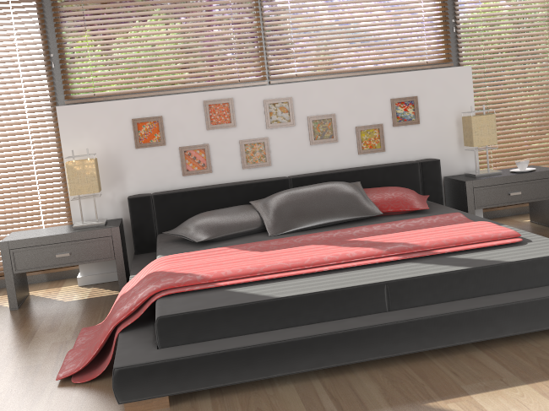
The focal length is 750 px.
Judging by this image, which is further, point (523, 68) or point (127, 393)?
point (523, 68)

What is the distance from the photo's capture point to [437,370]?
283 centimetres

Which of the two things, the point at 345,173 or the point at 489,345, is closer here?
the point at 489,345

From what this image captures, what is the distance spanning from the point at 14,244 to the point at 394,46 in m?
2.98

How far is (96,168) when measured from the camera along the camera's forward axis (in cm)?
479

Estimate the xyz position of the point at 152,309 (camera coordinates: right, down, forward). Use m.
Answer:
(-0.56, 0.48, 3.51)

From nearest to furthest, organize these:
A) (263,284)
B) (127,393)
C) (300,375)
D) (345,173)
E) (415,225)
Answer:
(127,393) < (300,375) < (263,284) < (415,225) < (345,173)

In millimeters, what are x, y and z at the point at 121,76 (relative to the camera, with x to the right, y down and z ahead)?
(-1066, -901, 5271)

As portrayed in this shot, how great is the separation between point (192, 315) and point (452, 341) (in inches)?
40.1

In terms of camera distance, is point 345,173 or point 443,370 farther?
point 345,173

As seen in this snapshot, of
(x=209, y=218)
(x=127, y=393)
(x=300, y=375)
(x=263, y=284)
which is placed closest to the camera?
(x=127, y=393)

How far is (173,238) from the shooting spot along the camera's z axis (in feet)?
15.4

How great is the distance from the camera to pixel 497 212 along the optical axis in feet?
19.2

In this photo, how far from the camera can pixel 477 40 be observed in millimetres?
5612

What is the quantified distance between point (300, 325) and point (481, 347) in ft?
2.45

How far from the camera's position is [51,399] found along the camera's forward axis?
9.97ft

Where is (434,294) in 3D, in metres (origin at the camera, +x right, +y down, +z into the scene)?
(0.66, 0.36, 3.05)

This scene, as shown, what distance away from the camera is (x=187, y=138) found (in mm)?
5106

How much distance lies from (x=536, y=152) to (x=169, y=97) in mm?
2879

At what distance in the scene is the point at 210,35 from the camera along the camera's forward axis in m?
5.38

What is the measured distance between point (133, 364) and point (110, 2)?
10.7ft

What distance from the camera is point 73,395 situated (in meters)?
3.05

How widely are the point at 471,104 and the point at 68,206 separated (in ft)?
9.71
